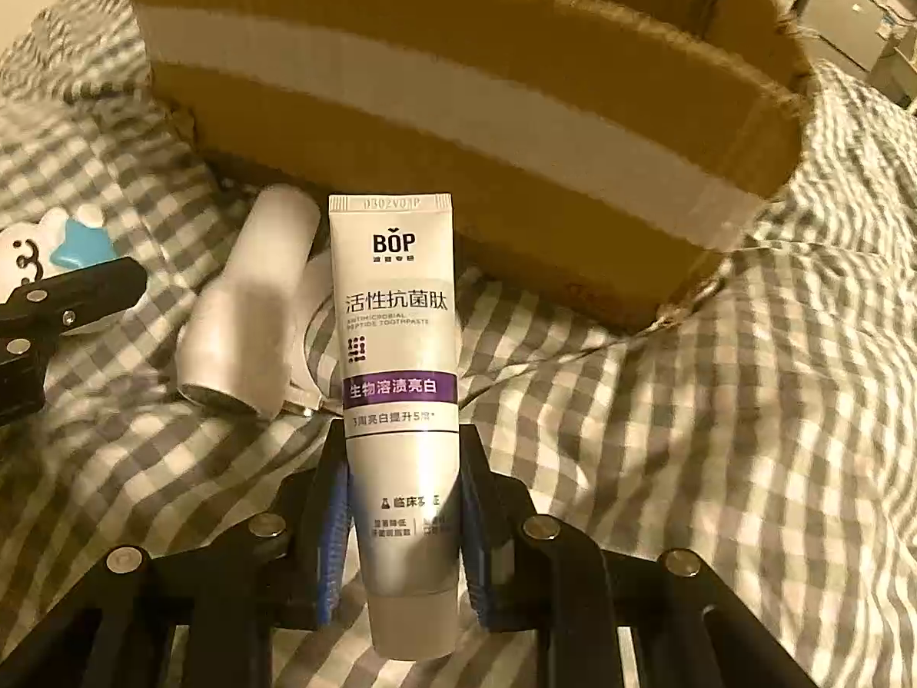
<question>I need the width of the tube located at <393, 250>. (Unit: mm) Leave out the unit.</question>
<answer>25</answer>
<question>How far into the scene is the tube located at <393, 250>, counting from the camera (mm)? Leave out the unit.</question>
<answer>102</answer>
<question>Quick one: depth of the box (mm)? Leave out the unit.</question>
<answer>115</answer>
